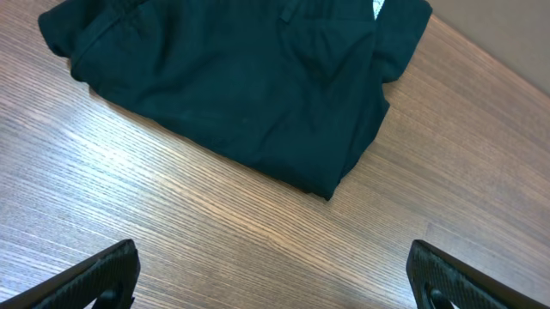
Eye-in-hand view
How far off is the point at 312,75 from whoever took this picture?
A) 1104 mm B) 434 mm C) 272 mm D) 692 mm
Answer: C
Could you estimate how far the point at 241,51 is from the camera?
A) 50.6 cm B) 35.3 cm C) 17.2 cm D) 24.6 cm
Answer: D
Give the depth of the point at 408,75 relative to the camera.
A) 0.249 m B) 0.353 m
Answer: B
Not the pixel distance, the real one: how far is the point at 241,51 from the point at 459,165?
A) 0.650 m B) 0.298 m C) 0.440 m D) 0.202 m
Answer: B
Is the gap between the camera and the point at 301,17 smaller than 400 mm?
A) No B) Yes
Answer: B
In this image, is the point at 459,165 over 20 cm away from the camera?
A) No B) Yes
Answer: B
